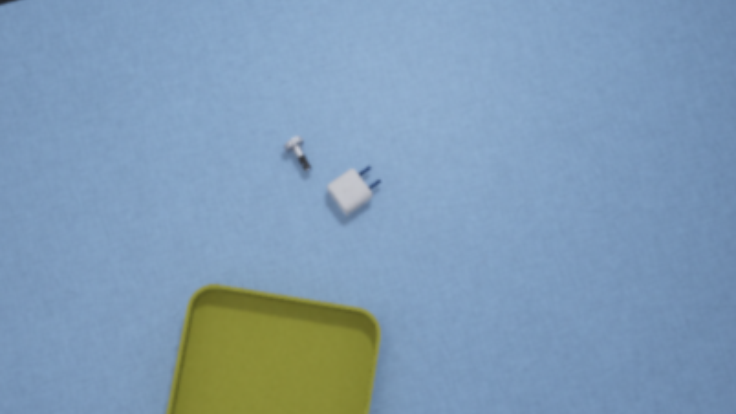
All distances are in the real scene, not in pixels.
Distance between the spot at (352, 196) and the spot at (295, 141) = 3.5in
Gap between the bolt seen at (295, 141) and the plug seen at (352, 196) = 1.0in
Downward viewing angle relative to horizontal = 76 deg
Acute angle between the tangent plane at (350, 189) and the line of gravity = 89 deg
